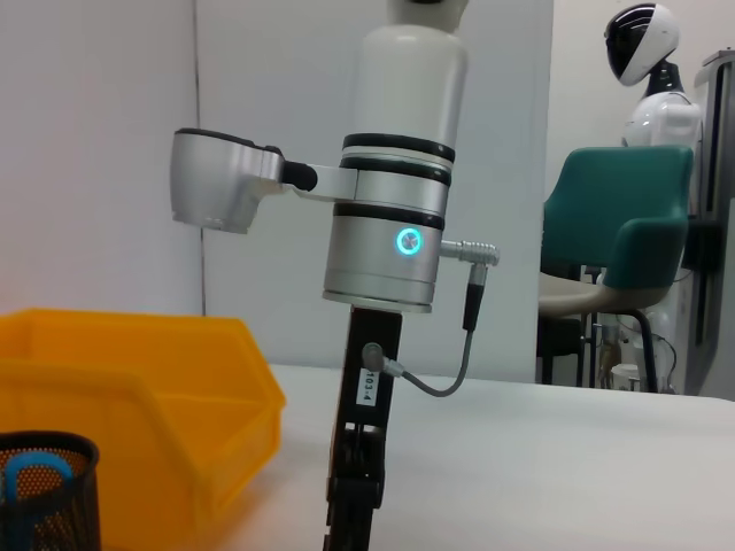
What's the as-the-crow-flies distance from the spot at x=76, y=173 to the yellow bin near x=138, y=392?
About 29.9 cm.
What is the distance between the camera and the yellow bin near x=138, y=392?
About 39.9 cm.
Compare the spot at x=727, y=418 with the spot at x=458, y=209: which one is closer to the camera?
The spot at x=727, y=418.
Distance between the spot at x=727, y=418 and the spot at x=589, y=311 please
About 75.7 cm.
